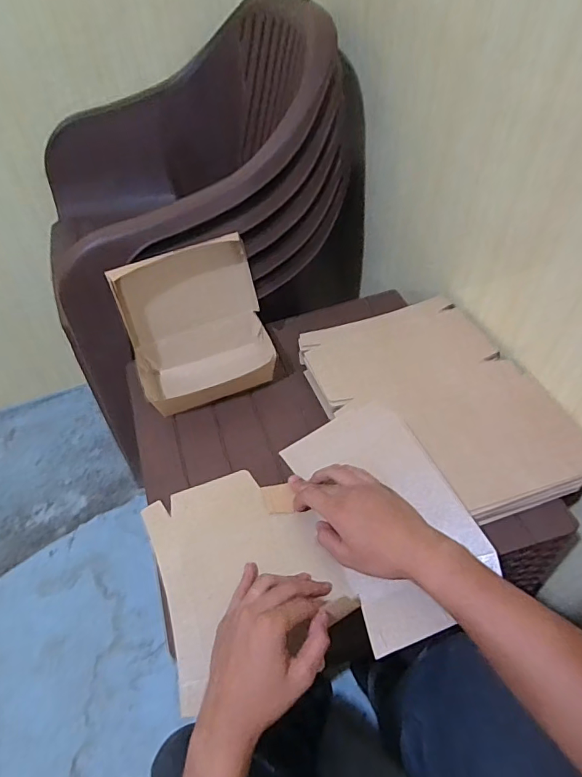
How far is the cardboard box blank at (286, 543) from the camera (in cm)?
49.9
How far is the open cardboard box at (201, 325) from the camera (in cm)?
64.1
